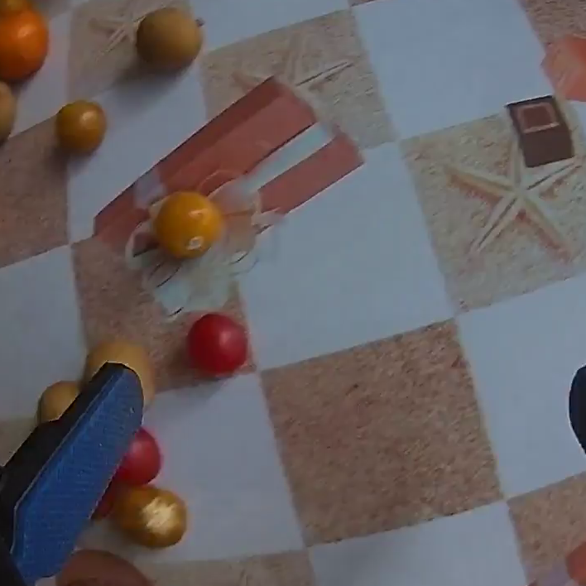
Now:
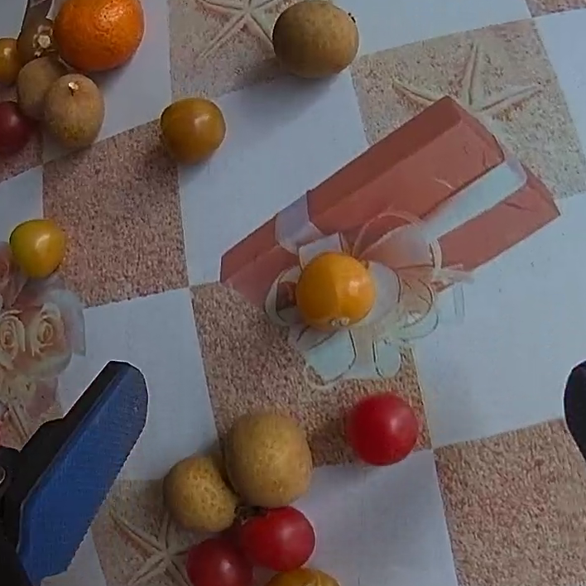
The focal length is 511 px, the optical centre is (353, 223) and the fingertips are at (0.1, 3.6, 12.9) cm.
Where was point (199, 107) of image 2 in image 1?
[86, 105]
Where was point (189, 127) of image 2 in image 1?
[77, 121]
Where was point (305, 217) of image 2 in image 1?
[157, 180]
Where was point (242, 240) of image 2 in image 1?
[110, 203]
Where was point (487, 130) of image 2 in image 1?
[303, 100]
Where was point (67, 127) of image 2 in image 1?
out of view
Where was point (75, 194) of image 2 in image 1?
out of view
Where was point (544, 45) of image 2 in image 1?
[358, 28]
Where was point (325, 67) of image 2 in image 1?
[171, 61]
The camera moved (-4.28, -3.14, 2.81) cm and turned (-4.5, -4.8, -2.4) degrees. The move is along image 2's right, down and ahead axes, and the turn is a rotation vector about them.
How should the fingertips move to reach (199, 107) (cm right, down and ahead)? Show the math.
Match in image 1: (86, 105)
Lens distortion: too large to triangulate
Estimated depth ≈ 15.5 cm
Right of the camera ≈ -4.9 cm
Down from the camera ≈ -3.7 cm
From the fingertips = (right, down, depth) - fingertips = (-4.9, -3.7, 15.5) - (0.1, 3.6, 12.9) = (-5.0, -7.3, 2.6) cm
Between the fingers? no
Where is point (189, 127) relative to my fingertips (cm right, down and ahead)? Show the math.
Match in image 1: (77, 121)
Lens distortion: too large to triangulate
Estimated depth ≈ 15.4 cm
Right of the camera ≈ -5.2 cm
Down from the camera ≈ -3.1 cm
From the fingertips = (right, down, depth) - fingertips = (-5.2, -3.1, 15.4) - (0.1, 3.6, 12.9) = (-5.3, -6.7, 2.5) cm
Between the fingers? no
